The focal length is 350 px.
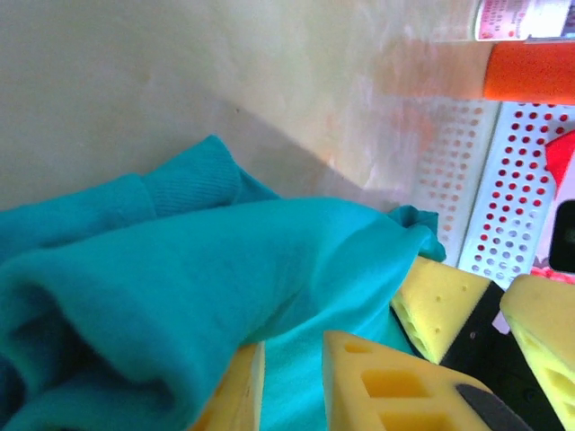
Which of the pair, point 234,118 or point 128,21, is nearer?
point 128,21

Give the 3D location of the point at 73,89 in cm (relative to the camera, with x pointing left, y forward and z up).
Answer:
(3.4, 5.6, 2.0)

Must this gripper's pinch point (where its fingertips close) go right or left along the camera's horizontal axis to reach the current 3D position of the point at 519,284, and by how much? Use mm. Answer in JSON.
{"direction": "right", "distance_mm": 74}

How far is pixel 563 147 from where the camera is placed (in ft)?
1.282

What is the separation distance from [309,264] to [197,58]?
0.182 feet

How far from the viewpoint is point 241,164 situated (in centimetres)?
9.2

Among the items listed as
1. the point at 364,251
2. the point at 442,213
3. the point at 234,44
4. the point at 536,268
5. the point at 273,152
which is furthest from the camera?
the point at 536,268

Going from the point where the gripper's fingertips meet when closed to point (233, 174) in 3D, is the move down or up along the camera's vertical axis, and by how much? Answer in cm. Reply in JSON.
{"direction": "up", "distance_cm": 3.9}

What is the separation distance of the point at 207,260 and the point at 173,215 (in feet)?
0.043

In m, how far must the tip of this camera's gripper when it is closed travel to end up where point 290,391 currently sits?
0.033

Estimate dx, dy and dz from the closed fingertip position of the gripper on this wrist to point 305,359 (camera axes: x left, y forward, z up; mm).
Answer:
(-5, 16, -16)

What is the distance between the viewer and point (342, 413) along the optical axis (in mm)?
61

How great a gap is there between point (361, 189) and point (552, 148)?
1.181 ft

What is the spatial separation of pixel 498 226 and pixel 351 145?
40.9 cm

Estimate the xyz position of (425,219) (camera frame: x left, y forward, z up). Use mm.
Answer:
(-79, 202, -2)

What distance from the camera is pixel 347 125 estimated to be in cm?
13.3

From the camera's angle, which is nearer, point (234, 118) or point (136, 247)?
point (136, 247)

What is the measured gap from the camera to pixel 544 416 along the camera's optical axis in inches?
6.09

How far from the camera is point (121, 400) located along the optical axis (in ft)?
0.170

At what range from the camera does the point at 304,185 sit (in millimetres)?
119

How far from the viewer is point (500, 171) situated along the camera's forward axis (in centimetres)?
45.4

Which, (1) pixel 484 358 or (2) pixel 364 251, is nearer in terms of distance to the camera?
(2) pixel 364 251

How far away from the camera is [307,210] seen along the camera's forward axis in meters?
0.097

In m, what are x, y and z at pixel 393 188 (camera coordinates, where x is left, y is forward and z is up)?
(-0.059, 0.194, 0.015)

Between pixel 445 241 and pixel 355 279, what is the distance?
0.292 m

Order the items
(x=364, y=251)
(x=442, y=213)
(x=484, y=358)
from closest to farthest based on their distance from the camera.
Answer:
1. (x=364, y=251)
2. (x=484, y=358)
3. (x=442, y=213)
